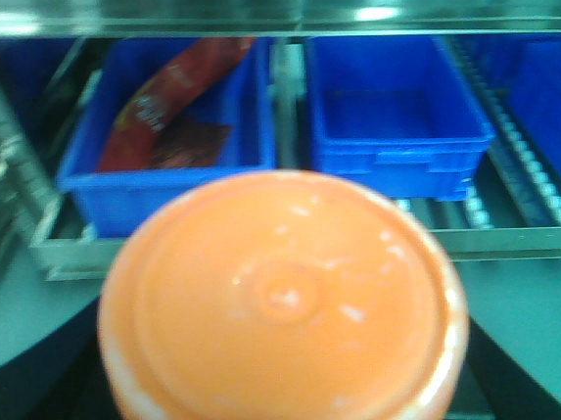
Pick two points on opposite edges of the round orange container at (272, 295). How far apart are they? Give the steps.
Real size ≈ 6.8 cm
Opposite edges: (101, 295), (464, 295)
Size in pixels = 464 - 101 = 363 px
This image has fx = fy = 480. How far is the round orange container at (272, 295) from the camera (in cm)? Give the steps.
Distance = focal length × real size / size in pixels = 480 × 6.8 / 363 = 9.0 cm
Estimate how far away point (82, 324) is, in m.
0.097
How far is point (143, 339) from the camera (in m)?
0.084
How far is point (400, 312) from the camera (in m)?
0.086
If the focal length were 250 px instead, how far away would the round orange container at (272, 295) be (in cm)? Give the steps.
Distance = focal length × real size / size in pixels = 250 × 6.8 / 363 = 4.7 cm
